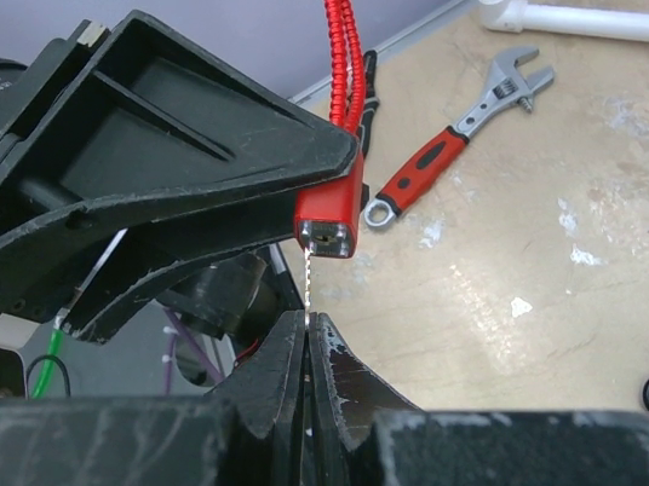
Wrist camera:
> In three-dimensional space, how far apart are the spot at (266, 358) and the spot at (644, 68)? Tell me briefly.
Approximately 0.554 m.
> Work out how far the spot at (6, 154) is from the camera's viewpoint. Tell me briefly.
Roughly 0.148 m.
> Estimate how far from the lens the spot at (530, 322) is. Tell me briefly.
Around 0.457 m.
